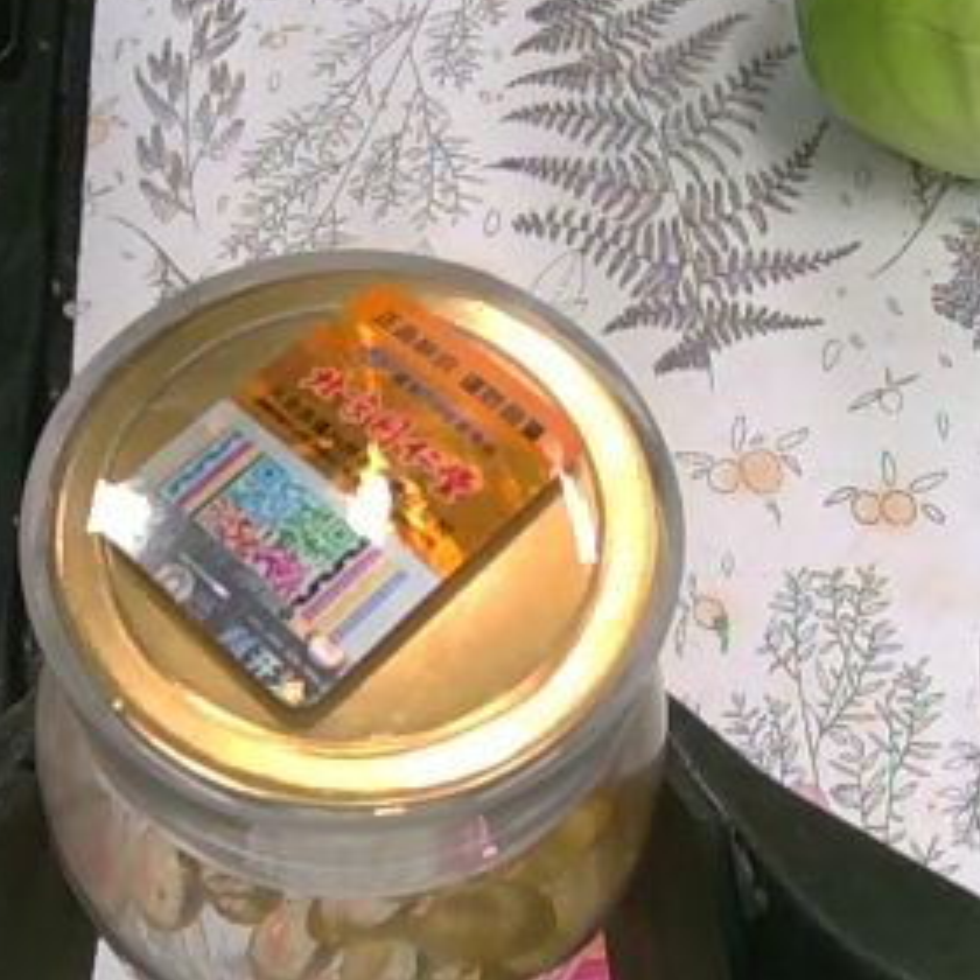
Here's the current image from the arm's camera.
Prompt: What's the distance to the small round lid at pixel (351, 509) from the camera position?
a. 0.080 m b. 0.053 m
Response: a. 0.080 m

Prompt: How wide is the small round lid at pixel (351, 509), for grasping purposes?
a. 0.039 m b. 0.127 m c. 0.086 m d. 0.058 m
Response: a. 0.039 m

